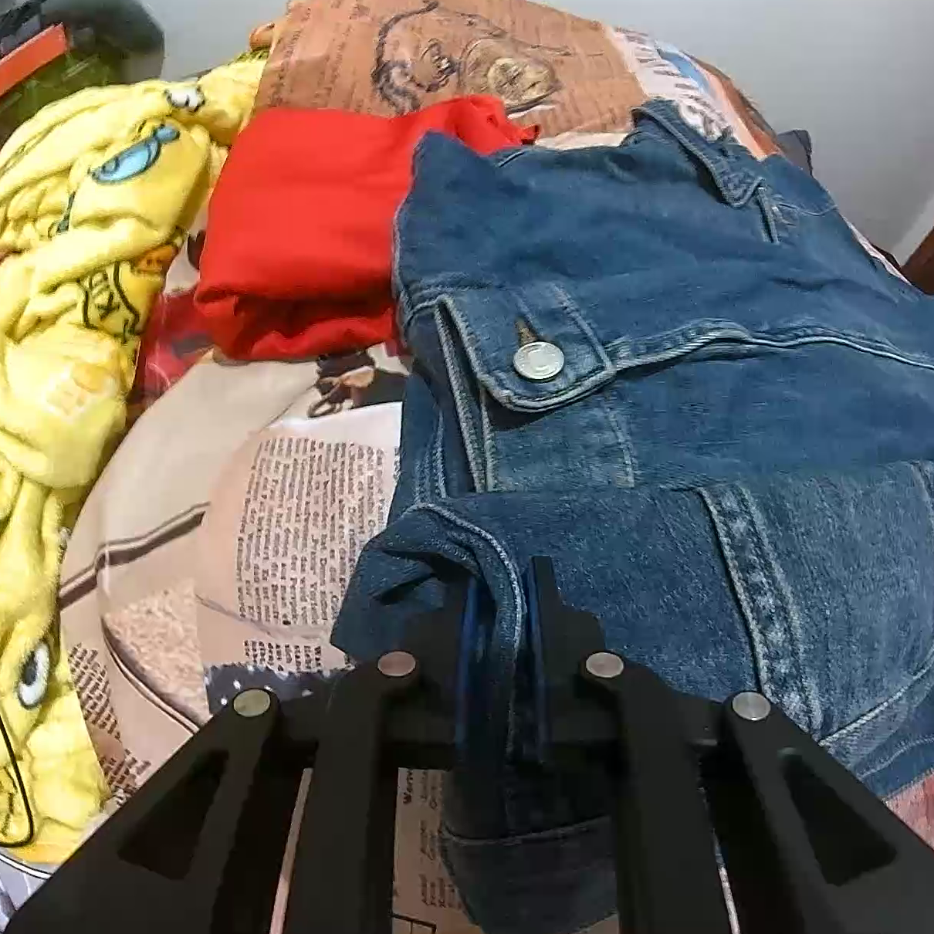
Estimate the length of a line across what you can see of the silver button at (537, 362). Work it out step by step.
True size: about 1.6 cm
Edges: (512, 362), (563, 362)
Size in pixels = 563 - 512 = 51 px
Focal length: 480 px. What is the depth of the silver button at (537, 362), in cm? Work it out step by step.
Distance from the camera = focal length * true size / size in pixels = 480 * 1.6 / 51 = 15.1 cm
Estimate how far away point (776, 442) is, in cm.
14.8
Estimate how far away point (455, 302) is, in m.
0.16
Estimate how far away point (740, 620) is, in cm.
10.3
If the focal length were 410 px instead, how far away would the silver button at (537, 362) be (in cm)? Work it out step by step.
Distance from the camera = focal length * true size / size in pixels = 410 * 1.6 / 51 = 12.9 cm
